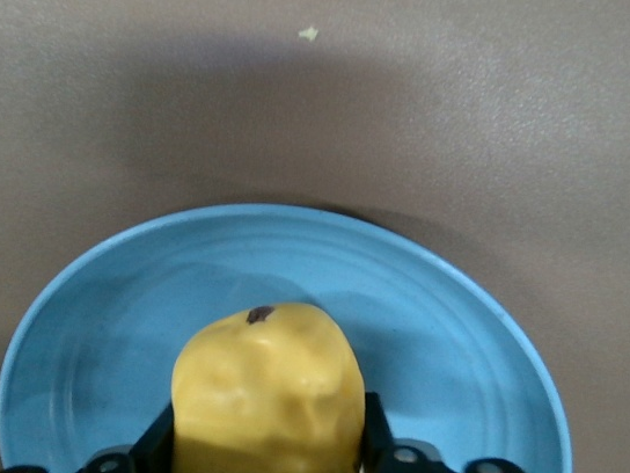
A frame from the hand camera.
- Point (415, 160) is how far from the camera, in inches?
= 5.6
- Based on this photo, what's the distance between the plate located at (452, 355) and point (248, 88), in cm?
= 11.1
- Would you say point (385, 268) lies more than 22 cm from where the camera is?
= No.
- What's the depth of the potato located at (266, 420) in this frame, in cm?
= 11.9
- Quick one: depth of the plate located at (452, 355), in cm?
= 15.3
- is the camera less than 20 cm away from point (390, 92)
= Yes.
